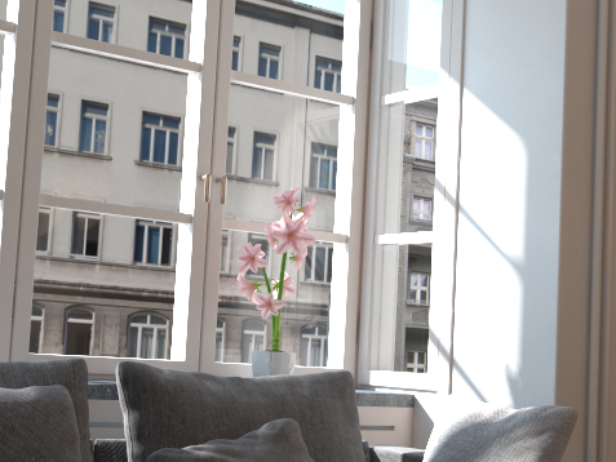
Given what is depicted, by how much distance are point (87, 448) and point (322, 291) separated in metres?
50.4

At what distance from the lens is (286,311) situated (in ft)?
174

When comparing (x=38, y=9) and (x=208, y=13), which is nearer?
(x=38, y=9)

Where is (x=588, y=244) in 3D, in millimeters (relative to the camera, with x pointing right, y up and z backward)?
(886, -43, -3680)

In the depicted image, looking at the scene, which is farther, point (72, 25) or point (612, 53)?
point (72, 25)

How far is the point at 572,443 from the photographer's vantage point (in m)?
3.59

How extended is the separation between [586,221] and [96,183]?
50.4m

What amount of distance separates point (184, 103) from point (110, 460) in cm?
5129

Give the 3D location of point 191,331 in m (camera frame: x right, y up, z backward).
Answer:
(-0.40, -0.34, -3.87)

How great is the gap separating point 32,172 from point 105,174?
50.2 m

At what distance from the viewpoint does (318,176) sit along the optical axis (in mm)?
53936

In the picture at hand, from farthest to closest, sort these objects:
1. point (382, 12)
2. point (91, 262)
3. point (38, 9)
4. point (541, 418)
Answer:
point (91, 262) > point (382, 12) > point (38, 9) > point (541, 418)

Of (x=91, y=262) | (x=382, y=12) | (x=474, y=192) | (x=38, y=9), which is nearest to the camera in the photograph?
(x=38, y=9)

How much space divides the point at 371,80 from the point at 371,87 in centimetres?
3

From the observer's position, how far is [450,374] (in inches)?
154

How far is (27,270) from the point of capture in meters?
3.52

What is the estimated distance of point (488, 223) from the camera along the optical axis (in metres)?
3.85

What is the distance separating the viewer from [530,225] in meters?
3.71

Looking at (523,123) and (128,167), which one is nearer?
(523,123)

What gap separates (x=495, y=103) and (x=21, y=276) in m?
1.67

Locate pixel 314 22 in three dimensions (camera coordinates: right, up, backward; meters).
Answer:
(0.28, 9.94, -54.63)

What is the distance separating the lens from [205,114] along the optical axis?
3953mm

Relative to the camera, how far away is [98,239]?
52.6m
